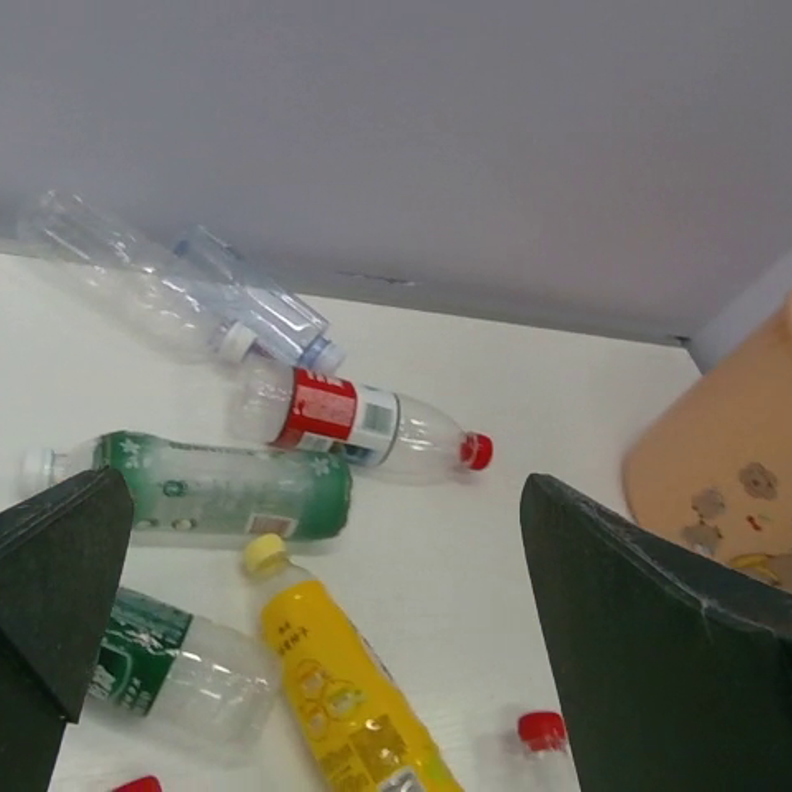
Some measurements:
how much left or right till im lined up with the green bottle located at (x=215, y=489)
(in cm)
8.2 centimeters to the left
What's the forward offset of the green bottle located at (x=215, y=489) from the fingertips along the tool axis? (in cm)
17.1 centimeters
